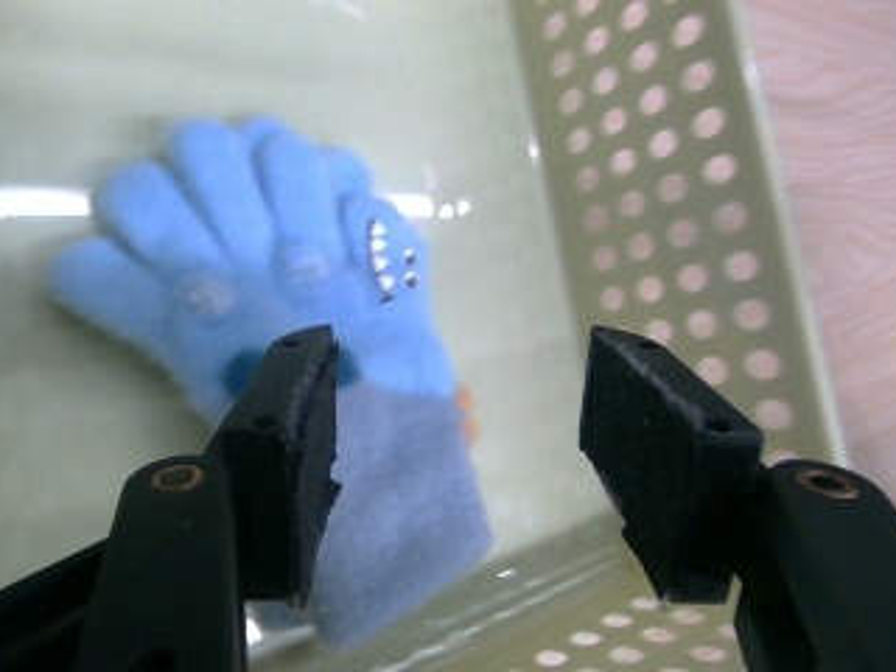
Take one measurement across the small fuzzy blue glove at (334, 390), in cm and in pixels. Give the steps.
Actual size ≈ 13.1 cm
Endpoints: (157, 163), (472, 567)
Size in pixels = √((472 − 157)² + (567 − 163)²) = 512 px
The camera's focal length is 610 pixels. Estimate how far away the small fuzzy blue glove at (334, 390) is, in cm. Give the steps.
Depth = focal length × actual size / size in pixels = 610 × 13.1 / 512 = 15.6 cm
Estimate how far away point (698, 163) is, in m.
0.190
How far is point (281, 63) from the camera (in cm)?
18.9
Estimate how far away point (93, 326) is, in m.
0.153
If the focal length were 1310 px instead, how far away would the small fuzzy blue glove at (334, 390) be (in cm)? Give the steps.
Depth = focal length × actual size / size in pixels = 1310 × 13.1 / 512 = 33.5 cm
